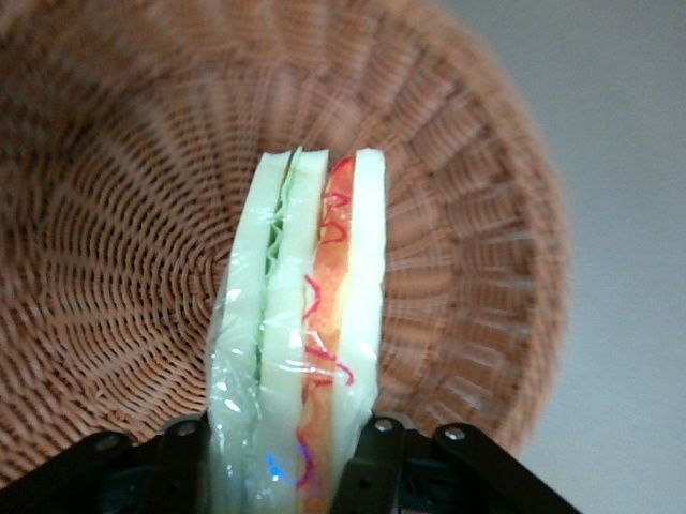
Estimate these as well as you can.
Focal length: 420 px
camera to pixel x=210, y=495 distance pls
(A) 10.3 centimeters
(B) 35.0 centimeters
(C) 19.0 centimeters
A
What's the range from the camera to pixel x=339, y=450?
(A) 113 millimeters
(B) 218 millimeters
A
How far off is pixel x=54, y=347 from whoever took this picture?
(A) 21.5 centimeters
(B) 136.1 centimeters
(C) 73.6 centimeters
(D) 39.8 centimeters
A
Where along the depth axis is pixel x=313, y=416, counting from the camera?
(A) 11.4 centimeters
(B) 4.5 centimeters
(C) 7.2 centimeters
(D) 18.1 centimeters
A
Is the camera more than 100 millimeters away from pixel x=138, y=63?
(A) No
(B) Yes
B
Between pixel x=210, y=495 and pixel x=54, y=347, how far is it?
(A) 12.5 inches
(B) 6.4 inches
B
